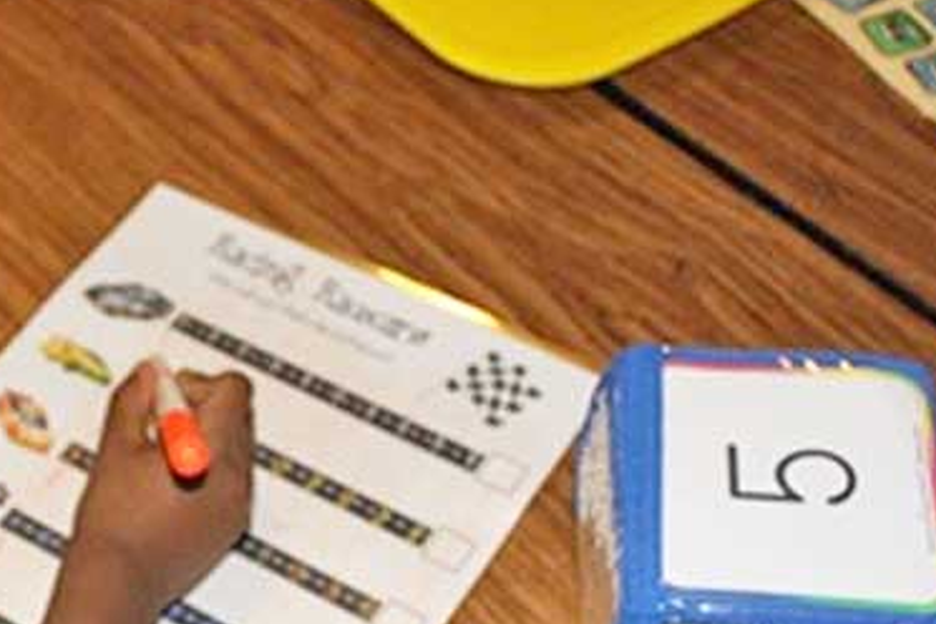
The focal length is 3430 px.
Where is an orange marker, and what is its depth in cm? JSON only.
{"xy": [179, 429], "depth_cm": 119.8}
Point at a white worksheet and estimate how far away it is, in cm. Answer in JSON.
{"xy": [308, 564], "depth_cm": 120.2}
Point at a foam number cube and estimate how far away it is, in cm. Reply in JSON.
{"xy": [763, 564], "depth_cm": 107.8}
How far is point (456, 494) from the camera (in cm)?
121.0
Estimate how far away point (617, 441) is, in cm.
112.4
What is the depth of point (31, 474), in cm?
124.2
